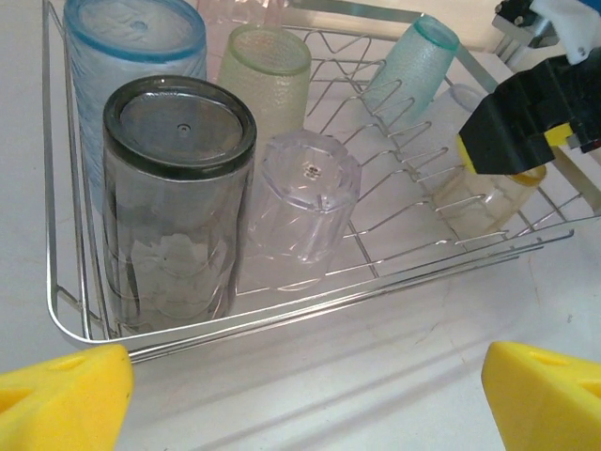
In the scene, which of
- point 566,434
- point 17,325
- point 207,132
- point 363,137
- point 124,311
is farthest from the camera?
point 363,137

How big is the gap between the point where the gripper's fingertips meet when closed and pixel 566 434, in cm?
5.4

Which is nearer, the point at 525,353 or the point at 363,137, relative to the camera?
the point at 525,353

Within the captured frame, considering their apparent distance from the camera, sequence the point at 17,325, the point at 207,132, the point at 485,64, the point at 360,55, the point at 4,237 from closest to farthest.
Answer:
the point at 207,132 < the point at 17,325 < the point at 4,237 < the point at 360,55 < the point at 485,64

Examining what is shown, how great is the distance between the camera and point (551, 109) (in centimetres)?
24.1

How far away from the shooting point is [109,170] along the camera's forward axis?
0.138m

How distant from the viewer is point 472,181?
0.349 m

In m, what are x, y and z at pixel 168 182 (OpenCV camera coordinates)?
(-0.047, -0.015, 0.131)

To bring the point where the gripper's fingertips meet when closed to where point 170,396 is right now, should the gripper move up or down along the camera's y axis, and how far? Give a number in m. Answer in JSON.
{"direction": "down", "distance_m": 0.074}

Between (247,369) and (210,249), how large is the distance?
0.127 m

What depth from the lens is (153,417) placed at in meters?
0.225

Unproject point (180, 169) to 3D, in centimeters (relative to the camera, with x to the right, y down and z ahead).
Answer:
(-4.2, -1.9, 12.9)

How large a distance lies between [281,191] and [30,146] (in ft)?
0.805

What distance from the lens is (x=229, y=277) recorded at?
7.91 inches

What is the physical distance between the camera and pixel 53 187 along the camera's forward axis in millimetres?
294

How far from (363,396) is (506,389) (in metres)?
0.204

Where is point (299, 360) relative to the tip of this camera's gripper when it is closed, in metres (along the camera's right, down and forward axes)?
(-0.003, 0.064, 0.177)

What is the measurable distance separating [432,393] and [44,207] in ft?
1.094

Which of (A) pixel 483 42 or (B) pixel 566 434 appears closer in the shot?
(B) pixel 566 434

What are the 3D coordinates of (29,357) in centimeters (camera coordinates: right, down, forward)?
(-16.7, 8.1, 22.4)

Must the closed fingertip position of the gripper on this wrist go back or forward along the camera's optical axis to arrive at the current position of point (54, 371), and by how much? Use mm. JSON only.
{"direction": "back", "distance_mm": 17}

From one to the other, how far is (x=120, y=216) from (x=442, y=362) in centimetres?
27.1

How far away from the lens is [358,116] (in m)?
0.467

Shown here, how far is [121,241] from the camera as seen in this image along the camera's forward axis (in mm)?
161

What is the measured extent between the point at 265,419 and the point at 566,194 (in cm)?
50.0

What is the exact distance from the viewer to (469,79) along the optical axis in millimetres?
628
